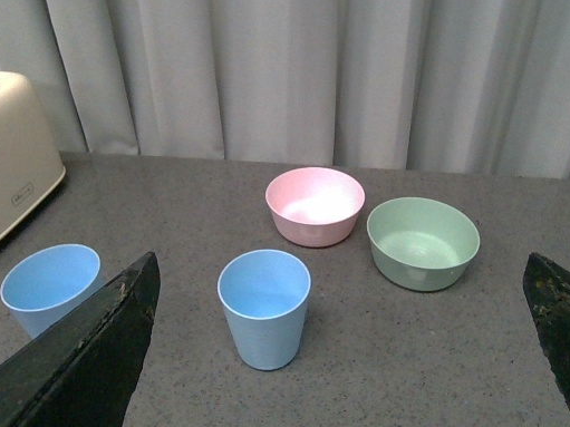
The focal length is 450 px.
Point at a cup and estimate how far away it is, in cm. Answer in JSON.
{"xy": [264, 284], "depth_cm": 41.0}
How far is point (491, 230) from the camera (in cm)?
55.5
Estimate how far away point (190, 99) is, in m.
0.656
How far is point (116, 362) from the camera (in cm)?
8.0
